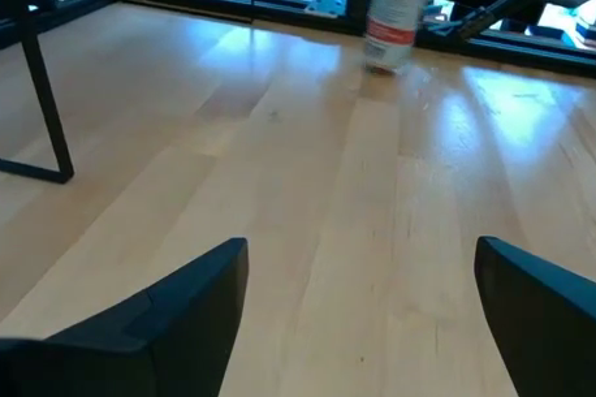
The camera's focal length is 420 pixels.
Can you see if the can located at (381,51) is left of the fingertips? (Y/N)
N

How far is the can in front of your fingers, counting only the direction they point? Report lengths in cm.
41.6 cm along the approach axis.

